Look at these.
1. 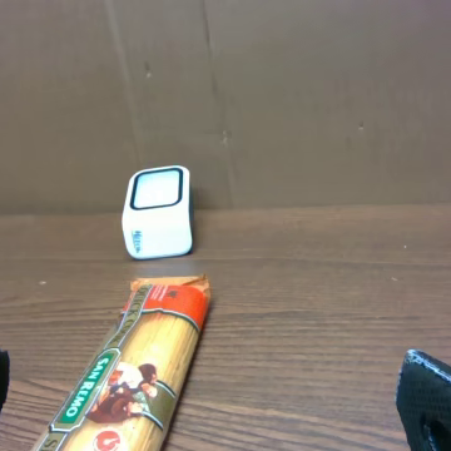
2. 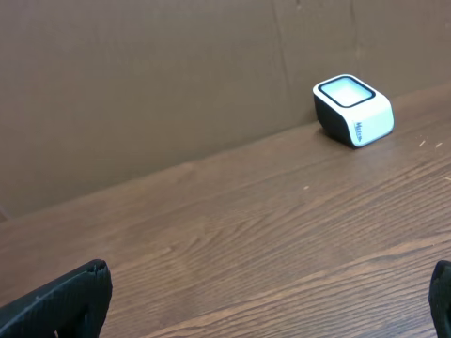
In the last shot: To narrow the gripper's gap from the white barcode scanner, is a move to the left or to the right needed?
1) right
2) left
1
